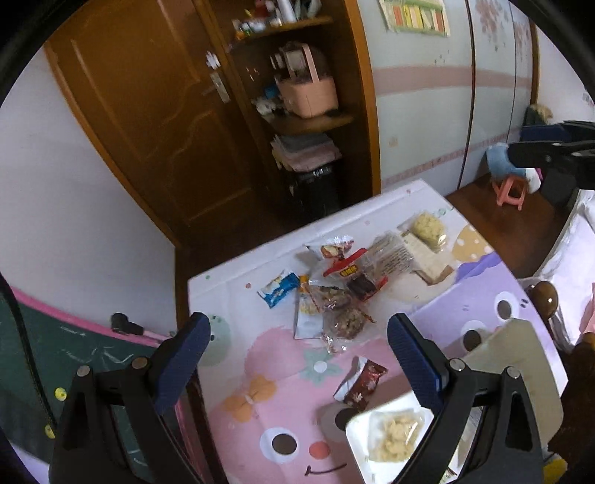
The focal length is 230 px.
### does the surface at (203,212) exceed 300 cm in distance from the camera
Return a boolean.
False

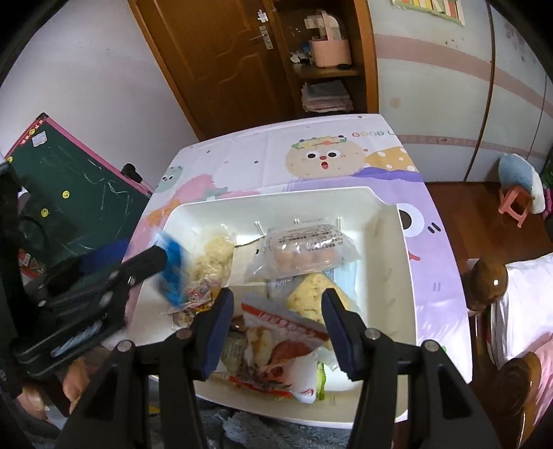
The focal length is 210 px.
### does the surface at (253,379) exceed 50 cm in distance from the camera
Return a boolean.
False

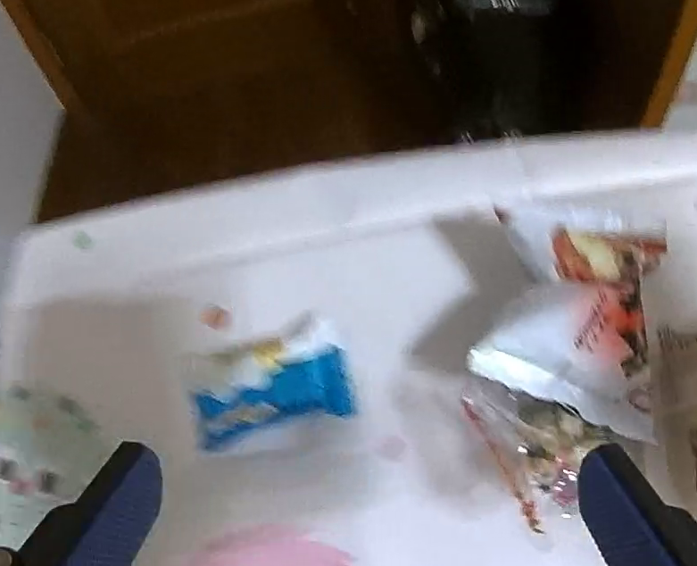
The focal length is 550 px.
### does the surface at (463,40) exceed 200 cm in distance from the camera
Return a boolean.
False

